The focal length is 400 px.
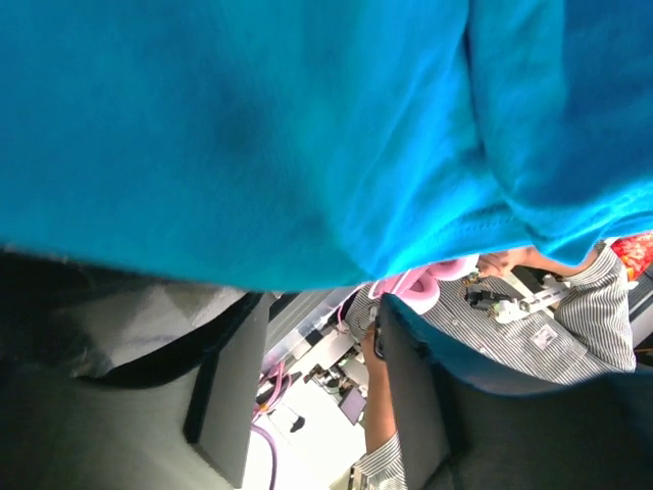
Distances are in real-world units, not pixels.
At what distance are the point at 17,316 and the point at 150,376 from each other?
0.022m

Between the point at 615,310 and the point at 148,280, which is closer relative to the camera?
the point at 148,280

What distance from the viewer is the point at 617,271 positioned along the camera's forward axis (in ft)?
3.166

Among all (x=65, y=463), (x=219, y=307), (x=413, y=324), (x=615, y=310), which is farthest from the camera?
(x=615, y=310)

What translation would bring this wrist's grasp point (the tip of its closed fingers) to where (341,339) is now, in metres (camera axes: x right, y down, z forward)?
(0.036, 0.215, 0.882)

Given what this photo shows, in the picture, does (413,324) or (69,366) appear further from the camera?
(413,324)

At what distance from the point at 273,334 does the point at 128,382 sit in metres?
0.253

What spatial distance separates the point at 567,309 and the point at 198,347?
1.130 m

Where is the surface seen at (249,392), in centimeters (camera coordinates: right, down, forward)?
(-2.3, 4.1, 11.4)

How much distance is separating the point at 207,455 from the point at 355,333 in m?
0.970

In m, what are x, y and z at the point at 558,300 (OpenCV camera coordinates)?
(0.603, 0.136, 1.032)

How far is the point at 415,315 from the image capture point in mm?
116

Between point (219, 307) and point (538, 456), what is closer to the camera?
point (538, 456)

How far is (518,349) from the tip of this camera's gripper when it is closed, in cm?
99.2

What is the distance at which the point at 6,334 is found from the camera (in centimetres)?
6.2

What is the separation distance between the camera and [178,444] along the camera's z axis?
0.199ft

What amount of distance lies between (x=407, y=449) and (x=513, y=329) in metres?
1.016

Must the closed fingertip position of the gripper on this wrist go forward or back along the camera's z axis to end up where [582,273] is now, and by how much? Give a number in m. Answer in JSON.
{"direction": "forward", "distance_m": 0.844}

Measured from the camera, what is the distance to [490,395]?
1.98 inches

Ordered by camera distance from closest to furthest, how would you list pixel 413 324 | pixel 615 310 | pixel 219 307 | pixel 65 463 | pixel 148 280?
pixel 65 463 < pixel 148 280 < pixel 413 324 < pixel 219 307 < pixel 615 310

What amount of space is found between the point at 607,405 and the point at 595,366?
116.4 centimetres

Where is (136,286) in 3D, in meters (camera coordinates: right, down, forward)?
(-0.040, 0.008, 0.083)

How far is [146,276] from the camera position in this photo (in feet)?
0.272

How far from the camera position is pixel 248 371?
0.366ft

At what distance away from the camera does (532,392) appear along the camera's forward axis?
4.2 centimetres

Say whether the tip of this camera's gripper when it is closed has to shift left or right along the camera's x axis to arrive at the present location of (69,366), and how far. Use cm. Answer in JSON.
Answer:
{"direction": "left", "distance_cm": 5.5}

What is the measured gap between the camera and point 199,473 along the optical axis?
0.073 m
